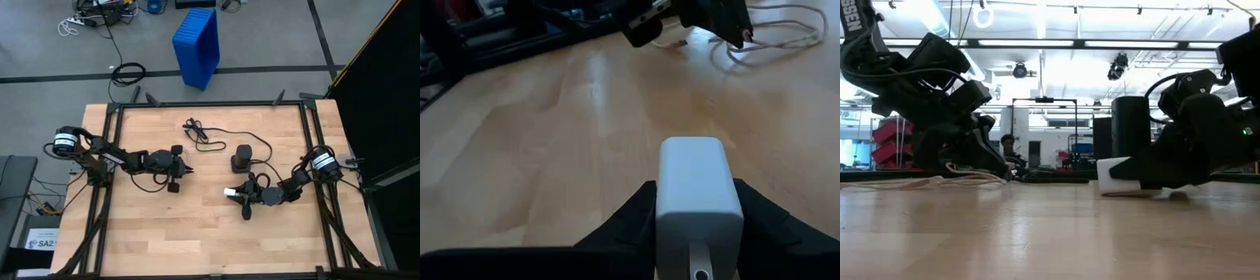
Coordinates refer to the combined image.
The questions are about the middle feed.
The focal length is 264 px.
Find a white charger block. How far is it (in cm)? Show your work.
Pixel: (698, 199)
Edges: (656, 214), (743, 214)
Size in the image = 743 − 656 = 87 px
True size ≈ 2.3 cm
Depth = focal length × true size / size in the image = 264 × 2.3 / 87 = 7.0 cm
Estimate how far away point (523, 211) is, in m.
0.154
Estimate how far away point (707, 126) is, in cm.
18.3
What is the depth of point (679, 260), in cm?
7.4
